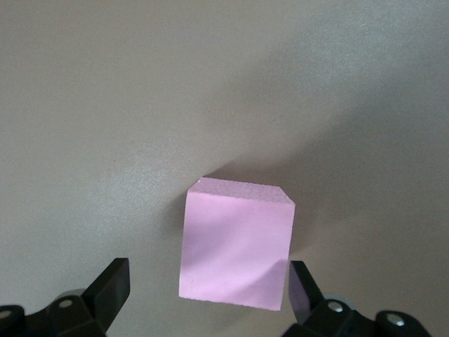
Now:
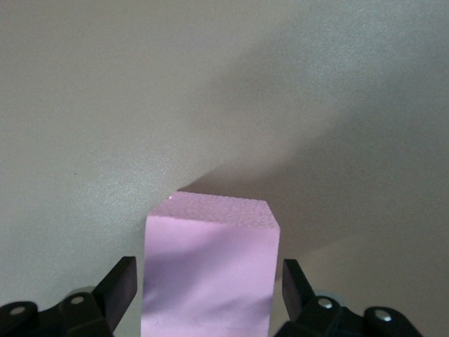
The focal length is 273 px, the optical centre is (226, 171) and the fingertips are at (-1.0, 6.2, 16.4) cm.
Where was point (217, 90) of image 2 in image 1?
[239, 90]
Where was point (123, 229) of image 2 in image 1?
[154, 210]
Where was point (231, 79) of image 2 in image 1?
[252, 81]
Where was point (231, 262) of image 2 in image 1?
[254, 230]
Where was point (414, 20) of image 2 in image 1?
[410, 33]
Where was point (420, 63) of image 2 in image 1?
[414, 70]
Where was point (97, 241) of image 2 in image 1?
[132, 219]
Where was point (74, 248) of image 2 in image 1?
[110, 225]
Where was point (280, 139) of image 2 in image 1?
[292, 133]
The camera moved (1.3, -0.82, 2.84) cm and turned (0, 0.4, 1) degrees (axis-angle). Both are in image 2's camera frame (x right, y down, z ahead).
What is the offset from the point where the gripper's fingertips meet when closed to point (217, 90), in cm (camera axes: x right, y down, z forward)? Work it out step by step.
Match in image 1: (239, 90)
Lens distortion: small
Corrected for the turn = (239, 90) rotated by (0, -0.4, -1) degrees = (236, 90)
Disparity in x = 236 - 217 = 19 px
Pixels from centre = 236 - 226 = 10 px
Depth = (focal length * move right - pixels from centre * move ahead) / disparity = (273 * 1.3 - 10 * 2.84) / 19 = (354.9 - 28.4) / 19 = 326.5 / 19 = 17.2 cm
Right of the camera = (x - centre x) * depth / focal length = (217 - 226) * 17.2 / 273 = -0.6 cm
Down from the camera = (y - centre y) * depth / focal length = (90 - 171) * 17.2 / 273 = -5.1 cm
Offset = (right, down, depth) - fingertips = (-0.6, -5.1, 17.2) - (-1.0, 6.2, 16.4) = (0.4, -11.3, 0.8) cm
Between the fingers? no
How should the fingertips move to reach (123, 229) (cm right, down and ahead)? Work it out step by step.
Match in image 1: (154, 210)
Lens distortion: small
Corrected for the turn = (154, 210) rotated by (0, -0.4, -1) degrees = (153, 211)
Disparity in x = 153 - 123 = 30 px
Pixels from centre = 153 - 226 = -73 px
Depth = (focal length * move right - pixels from centre * move ahead) / disparity = (273 * 1.3 - (-73) * 2.84) / 30 = (354.9 - (-207.32)) / 30 = 562.22 / 30 = 18.7 cm
Right of the camera = (x - centre x) * depth / focal length = (123 - 226) * 18.7 / 273 = -7.1 cm
Down from the camera = (y - centre y) * depth / focal length = (229 - 171) * 18.7 / 273 = 4.0 cm
Offset = (right, down, depth) - fingertips = (-7.1, 4.0, 18.7) - (-1.0, 6.2, 16.4) = (-6.1, -2.2, 2.3) cm
Between the fingers? no
